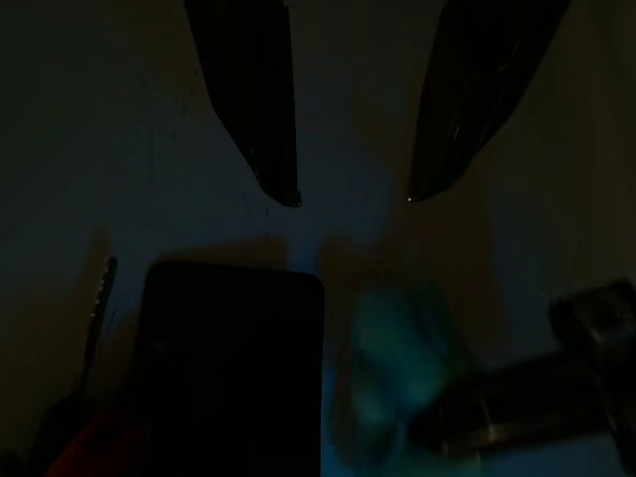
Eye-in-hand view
Between the point at (135, 432) and the point at (178, 136), the one that lies farther from the camera is the point at (178, 136).
The point at (278, 235) and the point at (231, 231) are 25 millimetres apart.
The point at (175, 206) lies at roughly 195 millimetres from the camera.
Relative to the camera, the point at (338, 232) sits at a depth of 220 millimetres.
The z-distance from the camera to the point at (278, 235) is 209 millimetres.
Measured in 3D, the distance from the point at (323, 447) to the point at (338, 232) is 108 millimetres.
